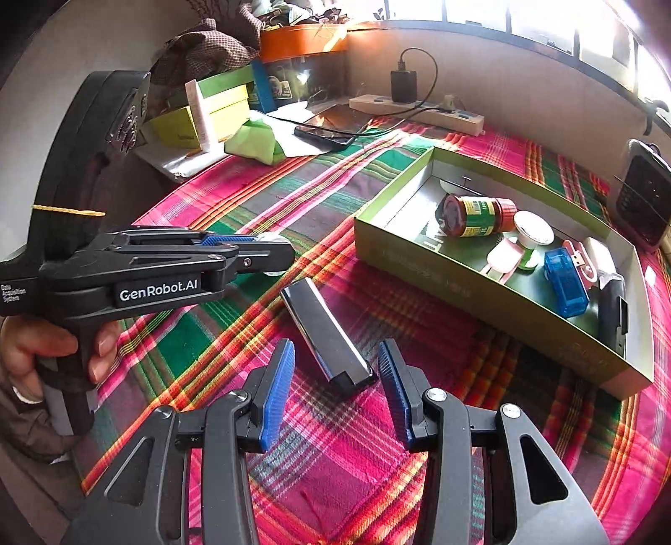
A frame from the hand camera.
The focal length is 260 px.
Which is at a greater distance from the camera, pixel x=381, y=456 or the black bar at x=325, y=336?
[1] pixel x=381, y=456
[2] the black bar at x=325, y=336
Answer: 2
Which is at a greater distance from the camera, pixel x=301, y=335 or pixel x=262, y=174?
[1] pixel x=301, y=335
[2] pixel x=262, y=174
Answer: 2
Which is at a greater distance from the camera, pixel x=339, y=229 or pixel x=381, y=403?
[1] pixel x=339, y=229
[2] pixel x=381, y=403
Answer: 1
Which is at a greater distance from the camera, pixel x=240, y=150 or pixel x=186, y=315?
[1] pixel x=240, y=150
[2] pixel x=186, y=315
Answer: 1
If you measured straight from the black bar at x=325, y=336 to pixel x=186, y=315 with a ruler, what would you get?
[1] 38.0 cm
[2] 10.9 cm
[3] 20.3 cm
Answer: 2
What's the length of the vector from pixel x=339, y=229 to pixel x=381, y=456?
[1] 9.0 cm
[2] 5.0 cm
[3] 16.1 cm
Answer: 3
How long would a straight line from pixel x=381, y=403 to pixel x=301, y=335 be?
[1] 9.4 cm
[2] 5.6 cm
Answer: 2
